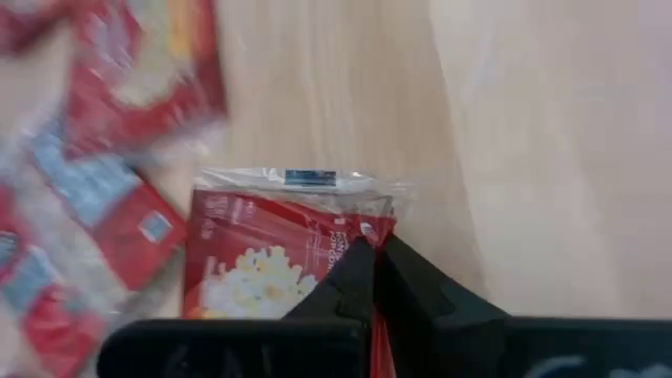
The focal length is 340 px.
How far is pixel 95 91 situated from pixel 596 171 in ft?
0.889

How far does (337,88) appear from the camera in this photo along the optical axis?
0.585 ft

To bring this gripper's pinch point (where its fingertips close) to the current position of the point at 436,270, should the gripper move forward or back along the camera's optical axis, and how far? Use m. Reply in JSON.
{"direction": "back", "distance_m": 0.031}

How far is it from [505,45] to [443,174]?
0.230 feet

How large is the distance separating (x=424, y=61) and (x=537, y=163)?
72 millimetres

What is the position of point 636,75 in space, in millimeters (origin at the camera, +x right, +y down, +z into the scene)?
(125, -48, 140)

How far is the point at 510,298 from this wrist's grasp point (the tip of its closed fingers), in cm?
6.5

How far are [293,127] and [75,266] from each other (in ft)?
0.450

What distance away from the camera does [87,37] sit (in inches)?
8.83

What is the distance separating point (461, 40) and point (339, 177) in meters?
0.091

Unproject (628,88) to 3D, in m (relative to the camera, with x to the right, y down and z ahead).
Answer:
(0.121, -0.042, 0.139)

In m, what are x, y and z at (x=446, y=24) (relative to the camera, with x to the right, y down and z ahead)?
(0.055, -0.084, 0.171)

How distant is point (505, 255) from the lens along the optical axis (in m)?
0.135

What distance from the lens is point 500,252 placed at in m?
0.136

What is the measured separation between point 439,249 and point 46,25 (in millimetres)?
337

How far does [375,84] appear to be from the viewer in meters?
0.173

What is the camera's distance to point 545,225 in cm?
13.4

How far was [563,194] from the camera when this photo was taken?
0.444ft

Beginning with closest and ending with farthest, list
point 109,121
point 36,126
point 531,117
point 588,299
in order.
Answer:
point 588,299 < point 531,117 < point 109,121 < point 36,126

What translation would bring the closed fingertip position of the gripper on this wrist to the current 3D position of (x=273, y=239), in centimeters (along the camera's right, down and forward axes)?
(-3.8, 0.3, 3.6)

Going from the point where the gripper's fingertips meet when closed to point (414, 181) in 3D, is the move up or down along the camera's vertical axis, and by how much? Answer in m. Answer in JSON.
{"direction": "up", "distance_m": 0.023}

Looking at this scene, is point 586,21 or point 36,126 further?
point 36,126

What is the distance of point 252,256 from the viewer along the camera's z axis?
14.7 centimetres

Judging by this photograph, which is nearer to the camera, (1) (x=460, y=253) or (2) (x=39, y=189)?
(1) (x=460, y=253)

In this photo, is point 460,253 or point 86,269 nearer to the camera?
point 460,253

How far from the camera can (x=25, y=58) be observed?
26.8 cm

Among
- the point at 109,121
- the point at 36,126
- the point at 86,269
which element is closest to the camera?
the point at 86,269
